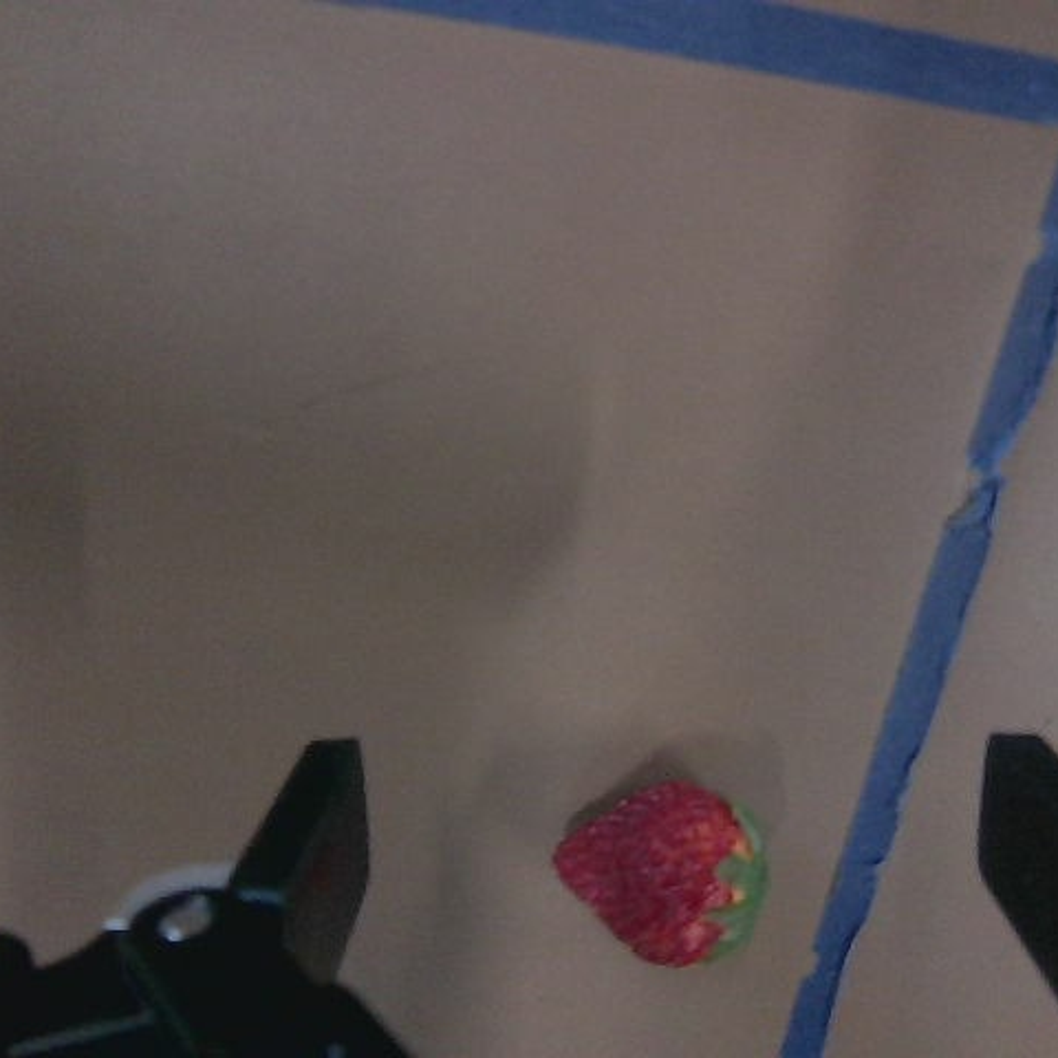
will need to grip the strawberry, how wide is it Approximately 3.1 centimetres.
